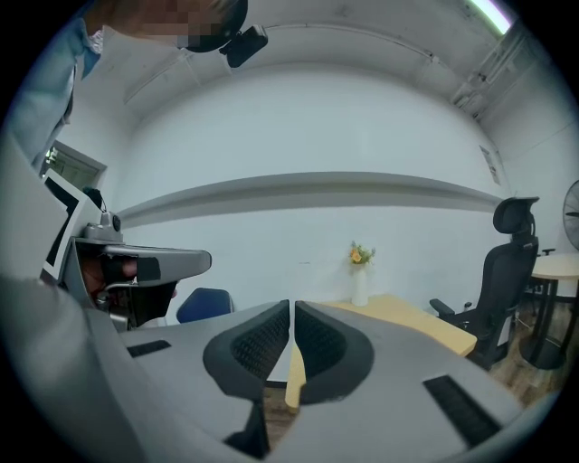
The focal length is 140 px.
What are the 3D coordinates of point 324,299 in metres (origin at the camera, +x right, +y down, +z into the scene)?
(0.210, 0.432, 0.810)

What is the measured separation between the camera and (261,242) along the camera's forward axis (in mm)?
890

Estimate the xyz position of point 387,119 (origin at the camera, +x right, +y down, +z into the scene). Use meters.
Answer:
(0.788, -0.922, 0.788)

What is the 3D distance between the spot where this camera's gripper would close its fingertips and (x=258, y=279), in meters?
0.822

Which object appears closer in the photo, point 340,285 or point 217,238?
point 340,285

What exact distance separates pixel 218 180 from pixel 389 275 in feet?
4.277

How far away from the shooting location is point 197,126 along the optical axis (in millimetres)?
829

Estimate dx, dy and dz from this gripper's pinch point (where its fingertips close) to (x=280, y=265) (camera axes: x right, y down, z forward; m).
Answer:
(-0.066, 0.160, 0.754)

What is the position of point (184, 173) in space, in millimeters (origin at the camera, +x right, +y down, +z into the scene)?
(-793, -438, 811)

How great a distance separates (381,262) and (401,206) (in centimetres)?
45.9

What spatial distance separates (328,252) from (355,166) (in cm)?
56.1

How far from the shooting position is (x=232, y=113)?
82.2 cm

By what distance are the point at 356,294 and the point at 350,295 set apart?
0.119 m

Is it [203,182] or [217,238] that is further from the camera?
[217,238]

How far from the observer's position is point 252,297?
84.3 centimetres

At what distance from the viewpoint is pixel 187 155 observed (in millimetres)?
817

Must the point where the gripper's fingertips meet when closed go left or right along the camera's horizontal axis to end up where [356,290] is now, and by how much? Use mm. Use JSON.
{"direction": "right", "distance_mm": 379}

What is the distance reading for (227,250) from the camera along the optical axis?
35.39 inches

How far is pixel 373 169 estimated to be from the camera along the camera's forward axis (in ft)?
2.404

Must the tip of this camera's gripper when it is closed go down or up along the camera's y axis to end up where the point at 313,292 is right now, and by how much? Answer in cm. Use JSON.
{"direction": "down", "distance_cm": 33.1}

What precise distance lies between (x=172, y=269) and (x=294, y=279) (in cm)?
79.9

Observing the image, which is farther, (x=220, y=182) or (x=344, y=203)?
(x=344, y=203)

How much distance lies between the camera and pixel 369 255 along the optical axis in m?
0.677

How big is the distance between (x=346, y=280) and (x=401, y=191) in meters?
0.814

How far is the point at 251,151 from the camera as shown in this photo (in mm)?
787
